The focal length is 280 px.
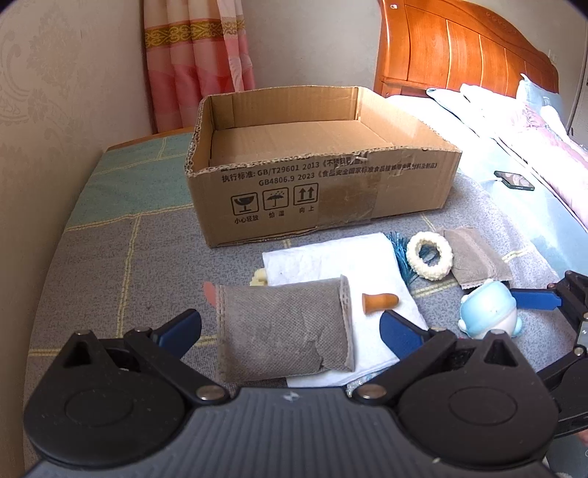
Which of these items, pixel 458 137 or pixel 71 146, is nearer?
pixel 71 146

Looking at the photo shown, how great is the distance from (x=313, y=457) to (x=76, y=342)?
0.256ft

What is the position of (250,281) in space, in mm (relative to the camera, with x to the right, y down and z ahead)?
(-31, 27, 210)

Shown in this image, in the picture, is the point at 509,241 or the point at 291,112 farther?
the point at 291,112

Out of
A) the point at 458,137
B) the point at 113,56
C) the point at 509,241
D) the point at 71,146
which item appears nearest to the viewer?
the point at 509,241

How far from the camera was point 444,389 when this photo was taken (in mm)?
51

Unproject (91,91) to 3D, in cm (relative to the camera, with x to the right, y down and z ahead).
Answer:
(-34.4, -26.8, 32.2)

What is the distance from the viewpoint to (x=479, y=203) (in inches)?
11.23

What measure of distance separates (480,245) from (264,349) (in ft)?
0.688

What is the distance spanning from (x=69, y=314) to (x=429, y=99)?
139.2 cm

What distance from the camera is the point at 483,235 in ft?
0.819

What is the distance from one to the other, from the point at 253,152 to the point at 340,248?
0.183 meters

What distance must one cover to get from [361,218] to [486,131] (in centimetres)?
93.4

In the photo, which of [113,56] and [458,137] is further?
[458,137]

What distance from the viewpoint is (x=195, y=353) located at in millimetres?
167

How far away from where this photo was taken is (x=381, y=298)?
0.162 meters

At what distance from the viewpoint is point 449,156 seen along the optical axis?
215mm

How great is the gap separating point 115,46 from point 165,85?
0.254m

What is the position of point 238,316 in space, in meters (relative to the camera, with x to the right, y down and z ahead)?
(-0.031, 0.042, 0.160)

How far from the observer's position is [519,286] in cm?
19.7

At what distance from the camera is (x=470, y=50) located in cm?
88.9

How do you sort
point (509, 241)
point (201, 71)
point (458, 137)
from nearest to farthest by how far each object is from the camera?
1. point (509, 241)
2. point (201, 71)
3. point (458, 137)

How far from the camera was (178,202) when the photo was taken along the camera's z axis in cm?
27.7
